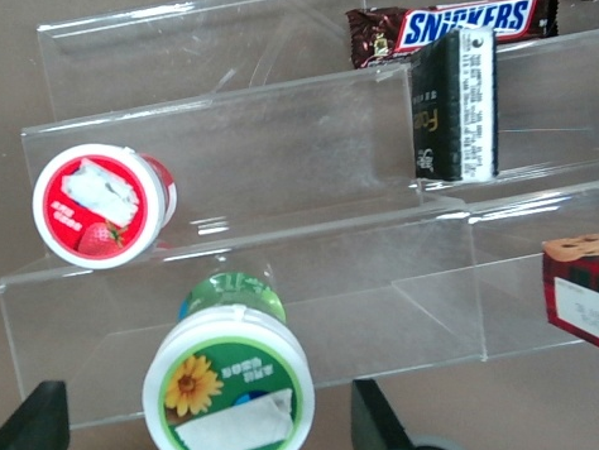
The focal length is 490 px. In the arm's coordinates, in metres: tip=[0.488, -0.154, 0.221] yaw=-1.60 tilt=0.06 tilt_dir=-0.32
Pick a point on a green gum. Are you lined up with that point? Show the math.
Green gum: at (228, 389)
Where the gripper would land: (211, 385)
Offset right in the picture ~ 0.006 m
Offset up in the picture ~ -0.001 m
Picture right, in the arm's axes = (cos(yaw), sin(yaw)) = (cos(-1.60), sin(-1.60)) = (-0.029, -1.000)
Picture up, in the arm's axes = (-sin(yaw), cos(yaw)) = (1.000, -0.029)
Move = offset right * picture right + offset up * picture up = 0.006 * (-0.029, -1.000) + (-0.001) * (1.000, -0.029) = (-0.001, -0.006) m
Target = tip + move = (0.488, -0.154) + (-0.001, -0.006) = (0.487, -0.160) m
Distance to move = sqrt((-0.001)**2 + (-0.006)**2) = 0.006 m
Lined up (within 0.02 m)? 0.006 < 0.02, so yes
